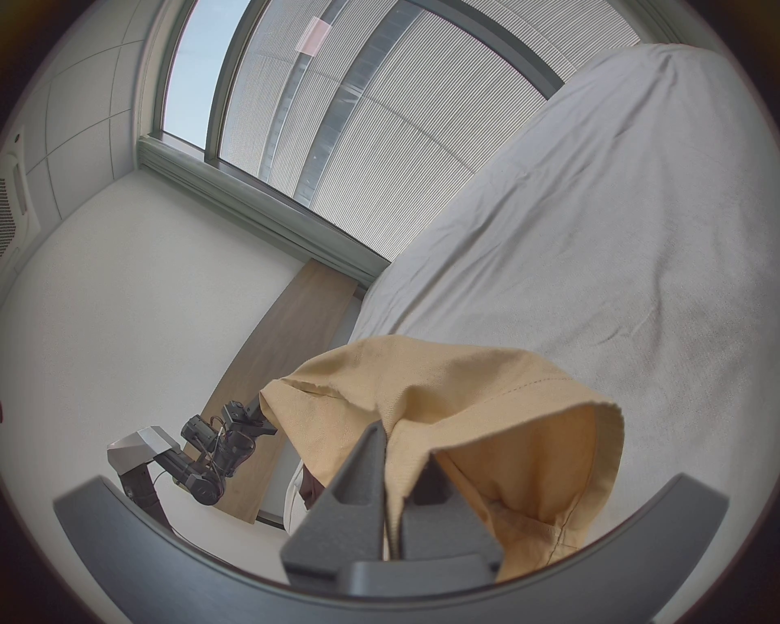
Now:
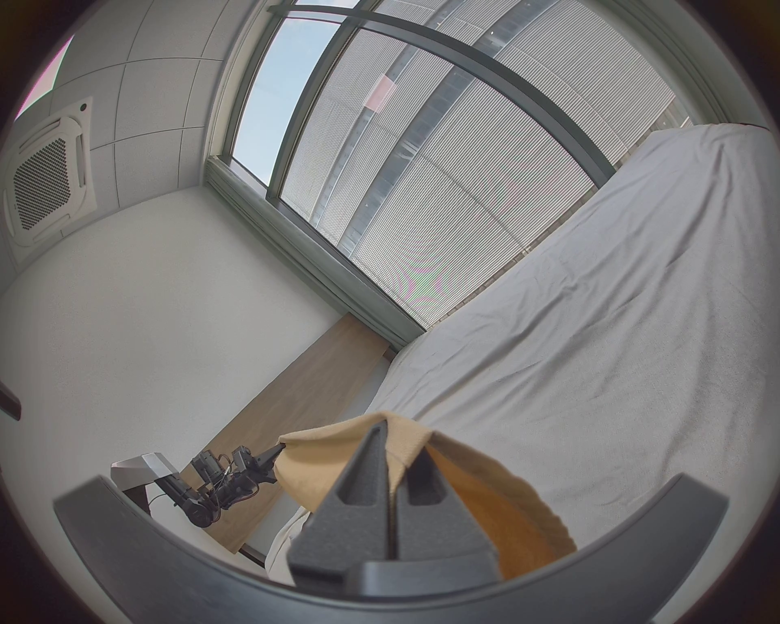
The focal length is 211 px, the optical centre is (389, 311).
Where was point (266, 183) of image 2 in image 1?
[202, 146]
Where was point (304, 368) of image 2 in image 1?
[277, 320]
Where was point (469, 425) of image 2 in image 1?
[442, 319]
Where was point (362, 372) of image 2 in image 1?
[336, 314]
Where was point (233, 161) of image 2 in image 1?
[165, 134]
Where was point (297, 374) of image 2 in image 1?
[271, 327]
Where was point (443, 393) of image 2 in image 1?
[414, 302]
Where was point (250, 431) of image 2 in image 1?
[236, 394]
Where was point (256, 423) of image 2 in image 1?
[240, 384]
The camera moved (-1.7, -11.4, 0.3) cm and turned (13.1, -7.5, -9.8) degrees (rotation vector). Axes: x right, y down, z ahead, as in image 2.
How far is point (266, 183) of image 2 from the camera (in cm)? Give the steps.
Match in image 1: (202, 146)
Lens distortion: too large to triangulate
Depth by eye: about 151.6 cm
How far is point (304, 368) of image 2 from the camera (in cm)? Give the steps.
Match in image 1: (277, 320)
Lens distortion: too large to triangulate
Depth by eye: about 112.9 cm
